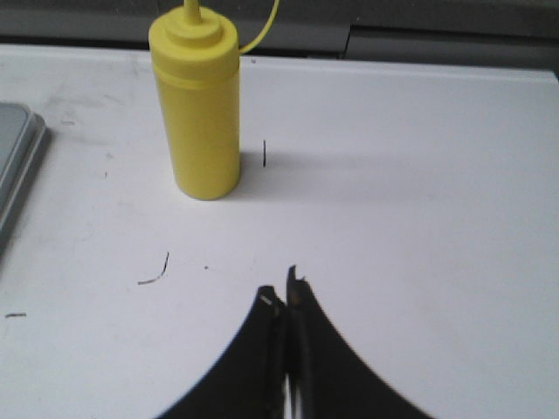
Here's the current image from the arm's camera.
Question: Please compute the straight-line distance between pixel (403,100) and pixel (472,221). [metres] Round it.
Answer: 0.18 m.

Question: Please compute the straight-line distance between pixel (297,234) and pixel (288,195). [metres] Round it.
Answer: 0.05 m.

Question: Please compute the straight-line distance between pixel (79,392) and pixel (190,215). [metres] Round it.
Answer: 0.17 m.

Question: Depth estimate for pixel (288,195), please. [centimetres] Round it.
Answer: 43 cm.

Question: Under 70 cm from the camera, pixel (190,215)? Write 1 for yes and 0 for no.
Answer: 1

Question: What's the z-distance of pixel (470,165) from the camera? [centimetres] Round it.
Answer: 47 cm.

